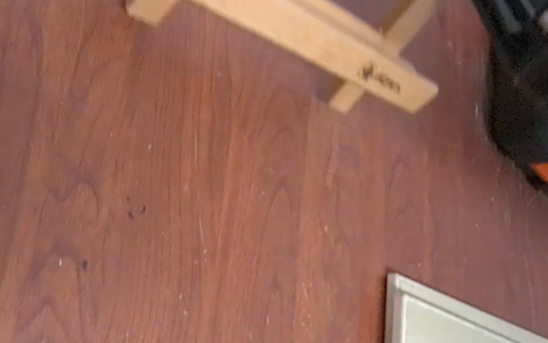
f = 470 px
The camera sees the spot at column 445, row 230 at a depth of 455 mm.
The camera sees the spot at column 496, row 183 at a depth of 542 mm.
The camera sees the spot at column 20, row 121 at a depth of 192 mm.
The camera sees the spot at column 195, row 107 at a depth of 271 mm.
